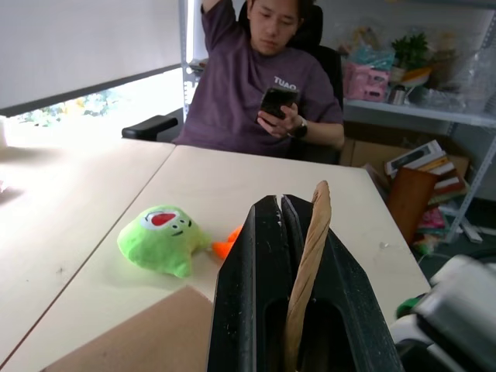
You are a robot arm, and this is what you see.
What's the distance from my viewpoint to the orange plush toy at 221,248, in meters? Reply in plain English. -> Looking through the camera, the orange plush toy at 221,248 is about 0.368 m away.
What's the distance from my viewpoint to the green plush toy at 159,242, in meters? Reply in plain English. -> Looking through the camera, the green plush toy at 159,242 is about 0.317 m away.
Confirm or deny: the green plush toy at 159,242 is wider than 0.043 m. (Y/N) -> Y
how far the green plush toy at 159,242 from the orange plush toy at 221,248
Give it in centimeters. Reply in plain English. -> The Euclidean distance from the green plush toy at 159,242 to the orange plush toy at 221,248 measures 8.1 cm.
